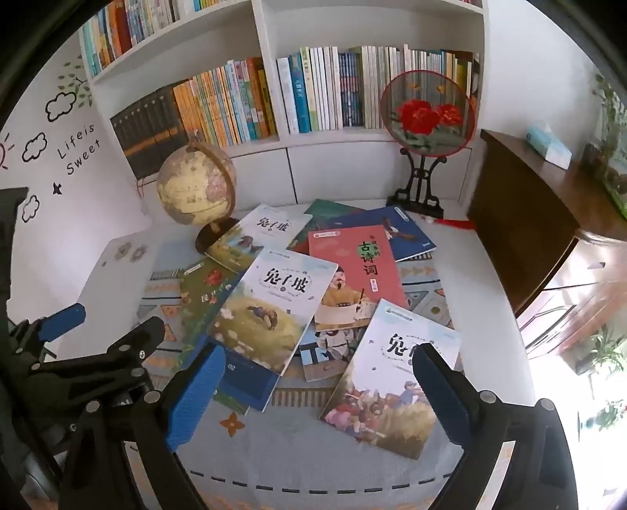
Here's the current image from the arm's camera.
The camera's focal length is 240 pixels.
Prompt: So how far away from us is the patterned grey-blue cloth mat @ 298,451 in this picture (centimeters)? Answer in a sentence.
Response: I'd estimate 28.7 centimeters.

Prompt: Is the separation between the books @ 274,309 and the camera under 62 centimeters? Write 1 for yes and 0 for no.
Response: 1

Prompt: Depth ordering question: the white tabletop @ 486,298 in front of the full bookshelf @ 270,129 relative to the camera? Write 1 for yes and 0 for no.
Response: 1

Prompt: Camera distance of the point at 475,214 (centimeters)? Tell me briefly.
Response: Depth: 54.7 centimeters.

